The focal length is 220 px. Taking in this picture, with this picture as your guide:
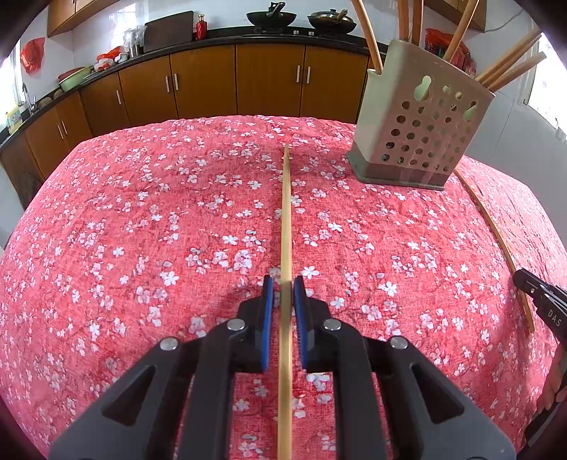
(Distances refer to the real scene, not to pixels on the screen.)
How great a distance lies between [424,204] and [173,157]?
0.896 ft

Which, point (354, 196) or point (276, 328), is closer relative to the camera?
point (276, 328)

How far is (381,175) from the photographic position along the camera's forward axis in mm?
196

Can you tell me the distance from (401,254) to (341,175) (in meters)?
0.099

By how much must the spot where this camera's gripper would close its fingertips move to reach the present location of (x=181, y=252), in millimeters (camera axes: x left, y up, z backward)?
(69, 20, -7)

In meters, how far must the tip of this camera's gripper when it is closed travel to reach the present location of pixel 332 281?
0.031

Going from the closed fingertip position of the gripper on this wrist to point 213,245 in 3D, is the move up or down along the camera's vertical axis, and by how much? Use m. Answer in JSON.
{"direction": "up", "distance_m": 0.025}

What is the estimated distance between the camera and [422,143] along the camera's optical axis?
163 mm

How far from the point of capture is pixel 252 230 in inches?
6.08

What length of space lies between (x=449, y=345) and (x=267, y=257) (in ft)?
0.475

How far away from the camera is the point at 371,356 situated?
0.067 metres

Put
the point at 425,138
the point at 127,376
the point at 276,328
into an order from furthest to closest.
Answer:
the point at 425,138
the point at 276,328
the point at 127,376

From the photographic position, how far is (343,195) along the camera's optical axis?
18.6 centimetres

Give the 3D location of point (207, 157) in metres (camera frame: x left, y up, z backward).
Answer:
(0.078, 0.076, -0.209)

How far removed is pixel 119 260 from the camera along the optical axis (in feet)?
0.419

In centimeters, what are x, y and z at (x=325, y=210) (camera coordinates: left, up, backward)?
(-3.4, 1.6, -17.1)

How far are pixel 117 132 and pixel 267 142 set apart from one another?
10.86 inches

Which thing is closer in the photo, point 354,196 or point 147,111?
point 354,196

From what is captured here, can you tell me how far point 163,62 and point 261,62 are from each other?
56.1cm

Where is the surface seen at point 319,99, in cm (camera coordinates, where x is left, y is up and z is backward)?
(-21.7, 77.6, -110.9)

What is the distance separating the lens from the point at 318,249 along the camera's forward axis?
147 mm

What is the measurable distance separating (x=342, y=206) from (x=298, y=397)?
143 millimetres

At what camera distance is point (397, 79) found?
0.117m

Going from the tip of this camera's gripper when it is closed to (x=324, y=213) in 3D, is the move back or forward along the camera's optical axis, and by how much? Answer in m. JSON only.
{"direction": "forward", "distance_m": 0.038}

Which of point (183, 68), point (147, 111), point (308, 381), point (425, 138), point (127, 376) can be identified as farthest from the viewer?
point (147, 111)

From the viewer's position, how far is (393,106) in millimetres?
137

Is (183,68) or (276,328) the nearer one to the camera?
(276,328)
